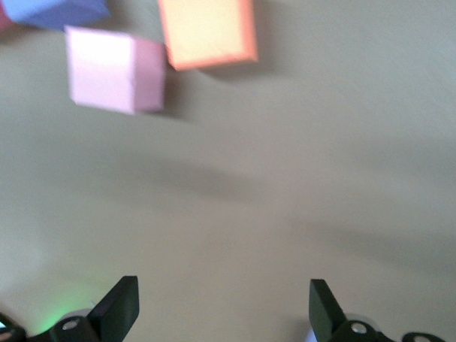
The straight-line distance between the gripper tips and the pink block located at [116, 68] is eight inches.
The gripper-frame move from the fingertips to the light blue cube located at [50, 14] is six inches left, eight inches up and four inches forward.
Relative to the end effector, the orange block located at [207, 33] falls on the left.
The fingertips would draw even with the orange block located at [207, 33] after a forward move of three inches.
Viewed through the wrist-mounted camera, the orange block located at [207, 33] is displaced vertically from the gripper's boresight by seven inches up.
